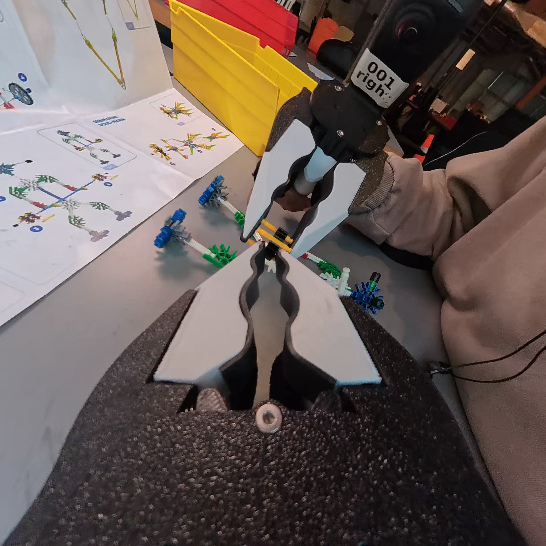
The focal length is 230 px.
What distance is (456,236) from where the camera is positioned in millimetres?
349

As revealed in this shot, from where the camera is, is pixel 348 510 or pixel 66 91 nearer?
pixel 348 510

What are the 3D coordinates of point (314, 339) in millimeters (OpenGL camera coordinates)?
(14, -22, -76)

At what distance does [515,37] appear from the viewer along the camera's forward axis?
4034mm

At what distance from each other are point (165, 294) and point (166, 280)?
0.041 ft

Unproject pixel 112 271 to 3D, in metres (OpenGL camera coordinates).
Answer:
(-0.121, 0.001, -0.173)

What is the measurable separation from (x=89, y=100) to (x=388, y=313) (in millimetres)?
443

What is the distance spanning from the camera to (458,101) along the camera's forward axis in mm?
4591

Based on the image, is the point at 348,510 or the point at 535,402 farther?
the point at 535,402

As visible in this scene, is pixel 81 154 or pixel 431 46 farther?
pixel 81 154

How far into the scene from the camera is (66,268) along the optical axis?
16.1 cm

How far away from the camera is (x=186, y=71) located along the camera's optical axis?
0.421 meters

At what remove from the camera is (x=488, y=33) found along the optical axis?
4055 mm

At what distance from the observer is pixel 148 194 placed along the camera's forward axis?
0.774 ft

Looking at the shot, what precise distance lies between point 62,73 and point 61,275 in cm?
25.3

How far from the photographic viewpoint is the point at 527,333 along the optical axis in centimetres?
20.3

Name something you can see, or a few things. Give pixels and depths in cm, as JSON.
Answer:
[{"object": "instruction sheet", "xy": [88, 177], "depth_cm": 21.9}, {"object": "black connector", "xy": [280, 233], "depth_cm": 15.3}]

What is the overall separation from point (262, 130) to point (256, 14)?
369mm
